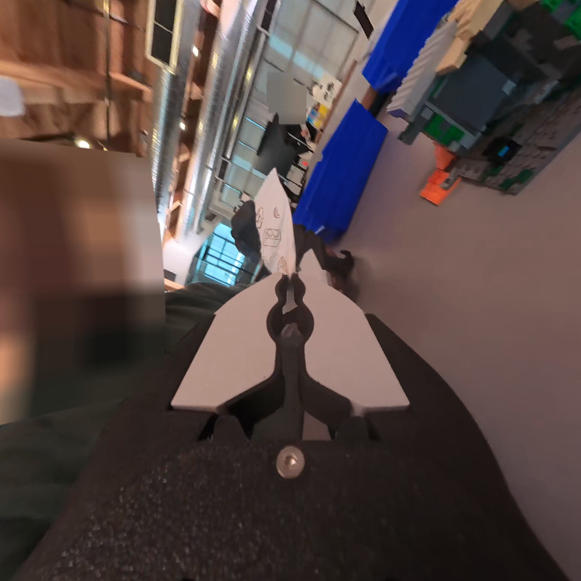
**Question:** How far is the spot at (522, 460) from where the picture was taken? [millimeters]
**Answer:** 122 mm

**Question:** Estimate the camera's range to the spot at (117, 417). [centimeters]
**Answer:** 6.1 cm

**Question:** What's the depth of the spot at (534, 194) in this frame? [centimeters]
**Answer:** 17.6 cm

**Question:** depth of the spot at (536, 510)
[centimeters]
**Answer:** 11.1 cm

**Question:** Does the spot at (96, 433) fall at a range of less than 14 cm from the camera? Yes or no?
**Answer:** No

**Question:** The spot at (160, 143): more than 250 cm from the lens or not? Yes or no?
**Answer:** Yes

